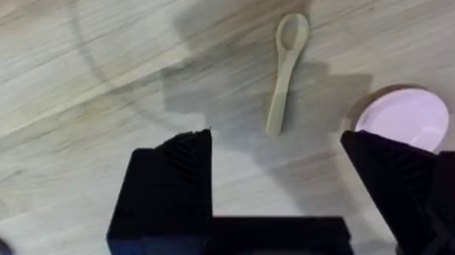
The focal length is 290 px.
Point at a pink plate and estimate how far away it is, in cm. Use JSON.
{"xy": [401, 117], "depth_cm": 25.9}
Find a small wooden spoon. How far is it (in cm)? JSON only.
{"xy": [285, 71], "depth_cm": 25.2}
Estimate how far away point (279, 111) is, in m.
0.27
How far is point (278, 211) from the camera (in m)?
0.32
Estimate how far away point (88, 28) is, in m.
0.24
